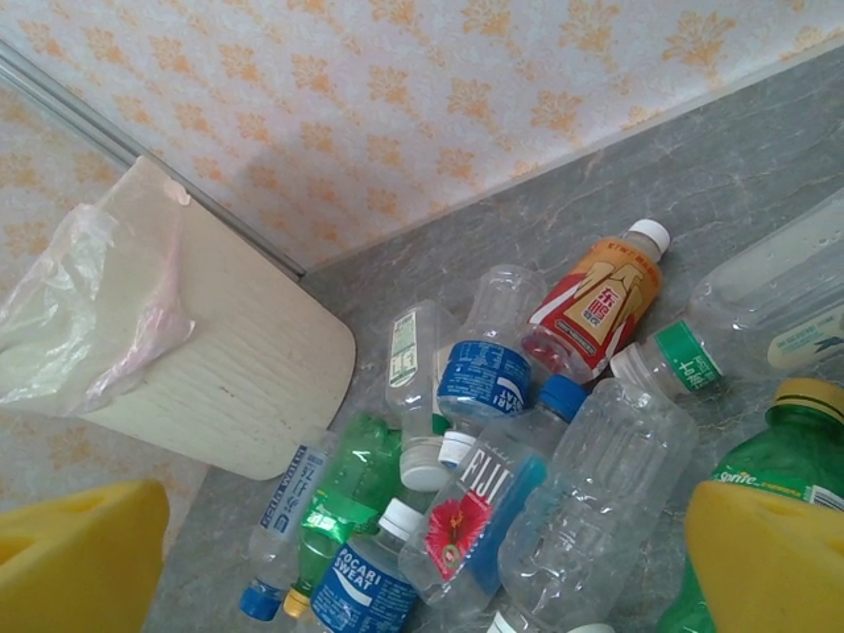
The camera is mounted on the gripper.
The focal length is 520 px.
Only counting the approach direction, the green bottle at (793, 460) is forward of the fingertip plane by 9.7 cm.
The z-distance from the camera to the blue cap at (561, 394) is 32.8 cm.
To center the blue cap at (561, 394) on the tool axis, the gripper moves 8.5 cm right and 11.9 cm down.
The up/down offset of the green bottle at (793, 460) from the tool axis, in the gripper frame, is 7.7 cm down.
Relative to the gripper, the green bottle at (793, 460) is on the right.
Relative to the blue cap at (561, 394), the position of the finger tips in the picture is lower.
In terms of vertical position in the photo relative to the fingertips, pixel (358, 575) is further down.
